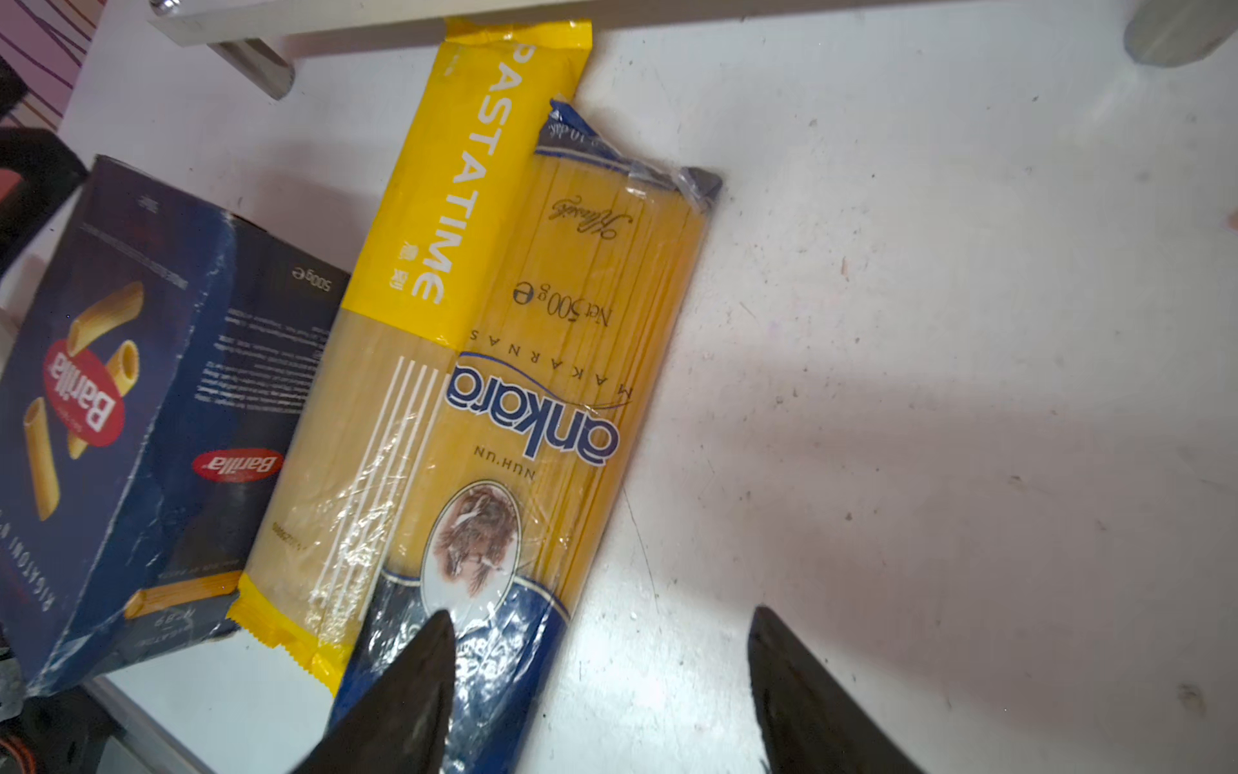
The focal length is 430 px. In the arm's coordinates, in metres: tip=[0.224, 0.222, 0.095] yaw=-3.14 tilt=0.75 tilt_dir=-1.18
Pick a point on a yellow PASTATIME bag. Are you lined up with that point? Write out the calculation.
Yellow PASTATIME bag: pixel (423, 278)
Spot straight below the gripper: (662, 567)
Offset right in the picture ≈ -0.100 m
Offset up in the picture ≈ 0.117 m
Picture right, in the arm's axes = (cos(yaw), sin(yaw)) = (cos(-3.14), sin(-3.14)) = (-1.000, -0.002)
Picture up, in the arm's axes = (-sin(yaw), cos(yaw)) = (0.002, -1.000)
Move = offset right × picture right + offset up × picture up = -0.100 × (-1.000, -0.002) + 0.117 × (0.002, -1.000) = (0.100, -0.117) m
Target = tip + move = (0.224, 0.222) + (0.100, -0.117) = (0.324, 0.105) m
Distance to move = √(0.100² + (-0.117)²) = 0.154 m
Lined up (within 0.02 m)? 0.154 ≥ 0.02, so no
